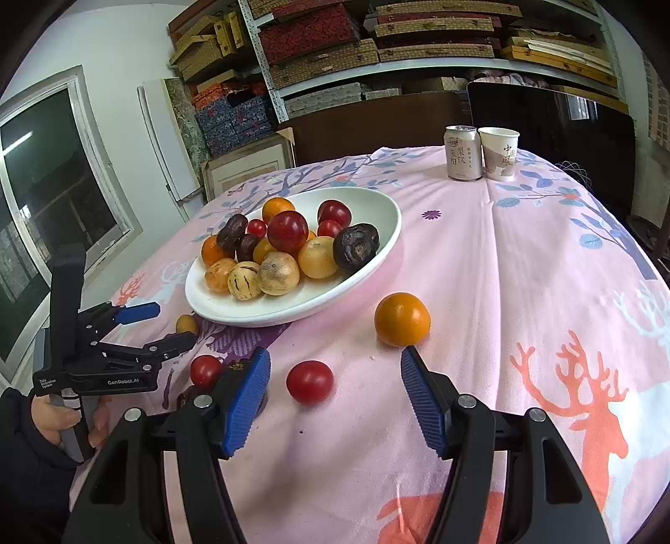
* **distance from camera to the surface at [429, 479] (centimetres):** 10.0
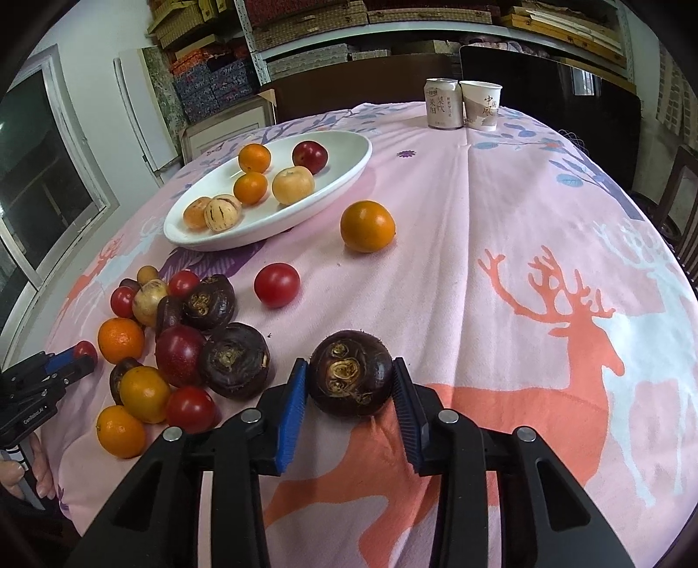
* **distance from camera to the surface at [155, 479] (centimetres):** 4.5
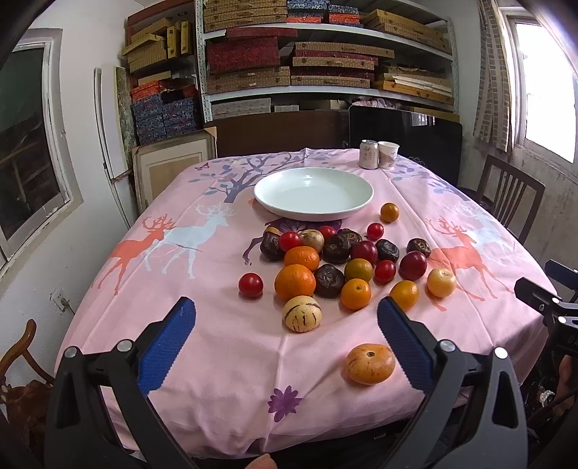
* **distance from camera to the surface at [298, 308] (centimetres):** 21.6
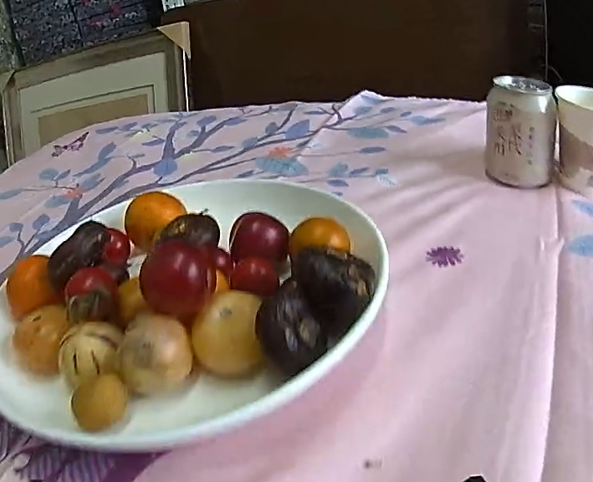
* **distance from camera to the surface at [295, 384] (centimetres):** 20.8
